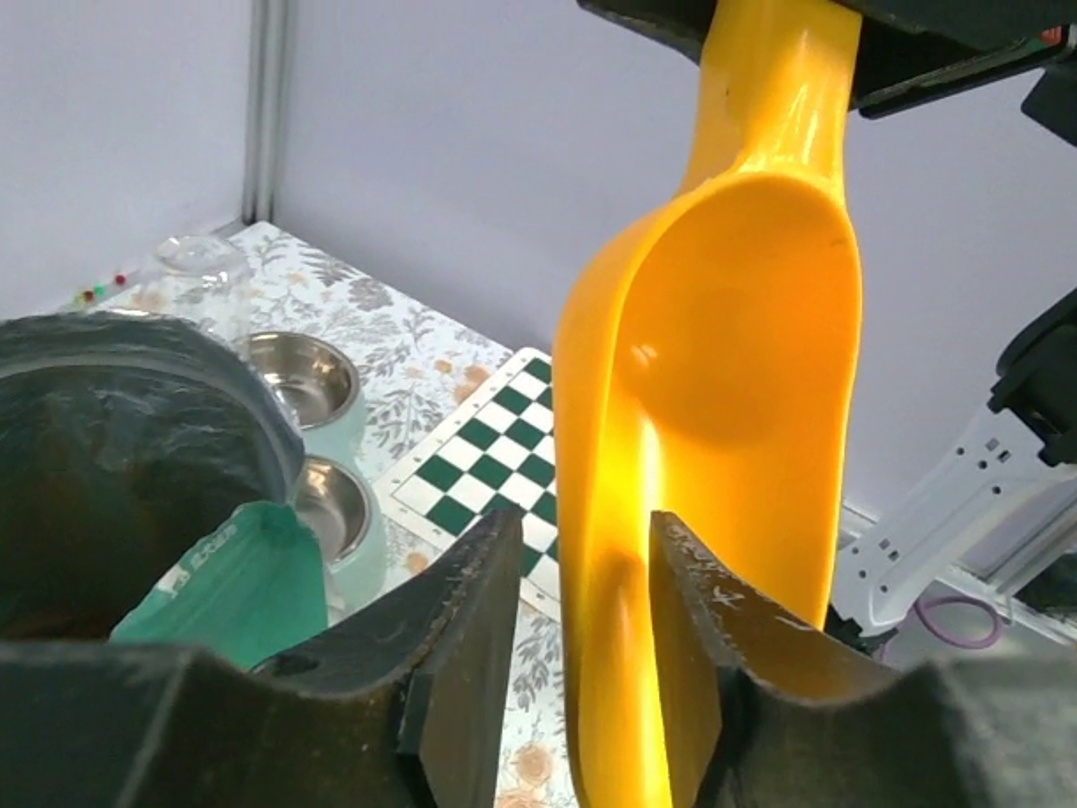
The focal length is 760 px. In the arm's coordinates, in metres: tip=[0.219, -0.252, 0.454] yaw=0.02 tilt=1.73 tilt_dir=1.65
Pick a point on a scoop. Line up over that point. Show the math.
Scoop: pixel (705, 351)
Where the gripper would land: (581, 526)
Error right in the image ~ 0.017 m
Error up in the image ~ 0.029 m
Image right, in the arm's axes = (cos(yaw), sin(yaw)) = (cos(0.02), sin(0.02)) = (1.000, 0.020)
Image up, in the arm's axes = (-sin(yaw), cos(yaw)) = (-0.020, 1.000)
Move = error right * image right + error up * image up = 0.017 * (1.000, 0.020) + 0.029 * (-0.020, 1.000) = (0.016, 0.029) m
Target = tip + move = (0.219, -0.252) + (0.016, 0.029) = (0.235, -0.223) m
Length of the move = sqrt(0.016**2 + 0.029**2) = 0.033 m
Lined up before moving (within 0.02 m)? 0.033 >= 0.02, so no
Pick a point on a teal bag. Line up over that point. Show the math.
Teal bag: pixel (238, 604)
Where the gripper would land: (581, 526)
Error right in the image ~ -0.074 m
Error up in the image ~ 0.034 m (measured in the arm's xy plane; from this camera angle, the point appears below the landing spot)
Image right, in the arm's axes = (cos(yaw), sin(yaw)) = (cos(0.02), sin(0.02)) = (1.000, 0.020)
Image up, in the arm's axes = (-sin(yaw), cos(yaw)) = (-0.020, 1.000)
Move = error right * image right + error up * image up = -0.074 * (1.000, 0.020) + 0.034 * (-0.020, 1.000) = (-0.075, 0.033) m
Target = tip + move = (0.219, -0.252) + (-0.075, 0.033) = (0.144, -0.219) m
Length of the move = sqrt((-0.075)**2 + 0.033**2) = 0.082 m
Lined up before moving (within 0.02 m)? 0.082 >= 0.02, so no
